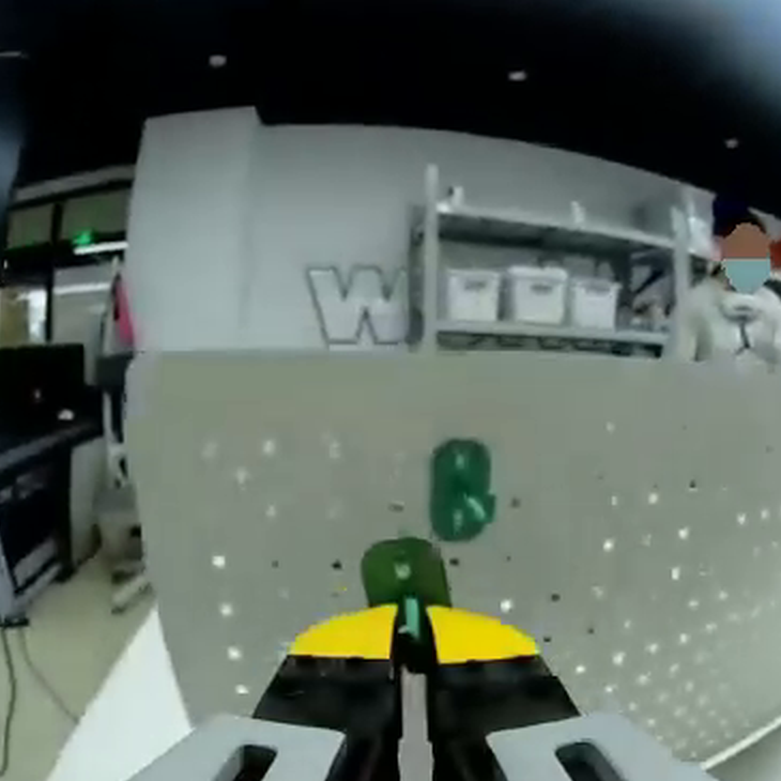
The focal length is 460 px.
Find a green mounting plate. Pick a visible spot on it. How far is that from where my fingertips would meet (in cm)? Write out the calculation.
Where the fingertips would meet: at (395, 570), depth ~ 12.4 cm
Green mounting plate: at (461, 488), depth ~ 18.5 cm
Forward = object depth - fingertip depth = 18.5 - 12.4 = 6.1 cm
Right of the fingertips ~ 2.6 cm
Down from the fingertips ~ -1.2 cm
Distance = sqrt(forward**2 + right**2 + down**2) = sqrt(6.1**2 + 2.6**2 + (-1.2)**2) = 6.7 cm
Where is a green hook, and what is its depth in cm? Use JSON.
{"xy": [407, 572], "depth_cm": 11.9}
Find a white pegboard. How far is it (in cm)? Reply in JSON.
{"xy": [615, 514], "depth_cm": 19.6}
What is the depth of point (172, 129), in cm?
223.7
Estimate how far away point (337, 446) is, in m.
0.178
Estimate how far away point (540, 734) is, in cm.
5.1
